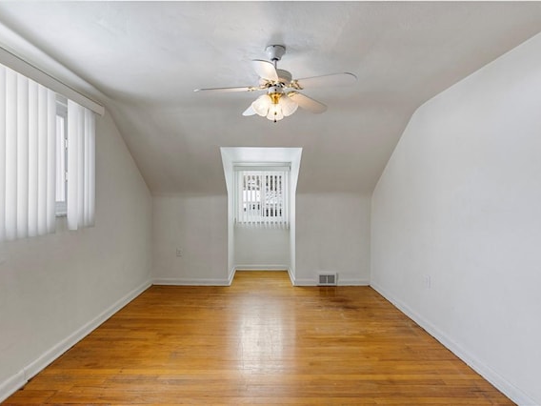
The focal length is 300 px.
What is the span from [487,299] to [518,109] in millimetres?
1315

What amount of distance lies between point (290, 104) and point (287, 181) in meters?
3.13

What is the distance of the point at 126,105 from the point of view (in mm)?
3005

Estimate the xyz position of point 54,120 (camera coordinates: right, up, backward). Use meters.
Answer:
(-1.67, 0.64, -2.29)

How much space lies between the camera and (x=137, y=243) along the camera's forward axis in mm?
3889

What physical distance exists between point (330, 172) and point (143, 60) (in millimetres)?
2667

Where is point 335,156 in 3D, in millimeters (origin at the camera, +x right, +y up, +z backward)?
(828, 587, -3815)

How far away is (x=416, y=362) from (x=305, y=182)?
8.22 feet

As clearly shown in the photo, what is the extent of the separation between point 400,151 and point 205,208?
2721mm

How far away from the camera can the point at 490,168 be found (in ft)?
7.06

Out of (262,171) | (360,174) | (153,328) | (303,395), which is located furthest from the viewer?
(262,171)

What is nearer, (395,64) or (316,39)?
(316,39)

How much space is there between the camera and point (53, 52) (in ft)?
6.59

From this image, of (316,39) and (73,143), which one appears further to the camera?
(73,143)

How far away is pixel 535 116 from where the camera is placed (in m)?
1.81

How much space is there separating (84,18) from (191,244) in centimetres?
319

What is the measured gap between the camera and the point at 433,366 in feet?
7.49

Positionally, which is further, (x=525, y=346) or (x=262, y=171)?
(x=262, y=171)

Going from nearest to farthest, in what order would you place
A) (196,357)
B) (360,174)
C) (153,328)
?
(196,357) → (153,328) → (360,174)

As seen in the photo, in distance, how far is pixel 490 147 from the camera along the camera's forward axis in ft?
7.05

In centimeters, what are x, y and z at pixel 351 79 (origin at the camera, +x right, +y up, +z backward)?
(50, 76, -185)

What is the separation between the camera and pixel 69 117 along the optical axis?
2538mm

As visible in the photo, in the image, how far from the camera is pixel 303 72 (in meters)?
2.31
